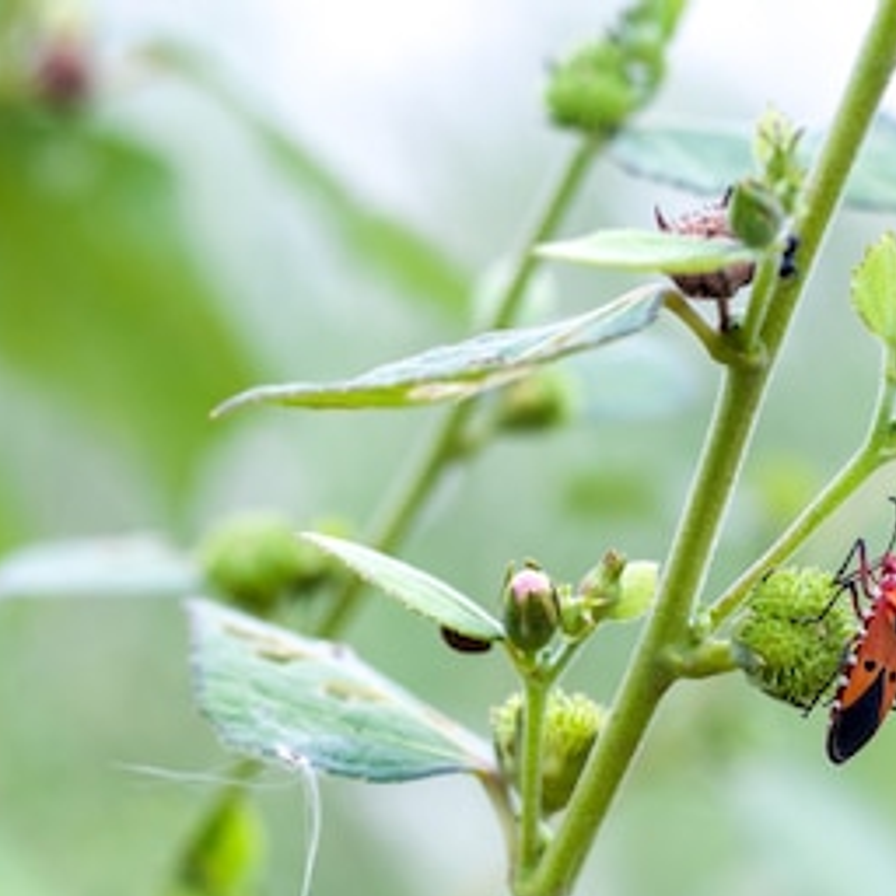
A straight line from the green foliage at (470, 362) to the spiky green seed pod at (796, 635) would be 0.026 m long.
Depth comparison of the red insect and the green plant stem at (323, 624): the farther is the green plant stem.
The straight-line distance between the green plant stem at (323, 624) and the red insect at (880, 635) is 0.086 m.
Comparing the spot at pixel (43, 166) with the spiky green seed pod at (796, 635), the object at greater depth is the spot at pixel (43, 166).
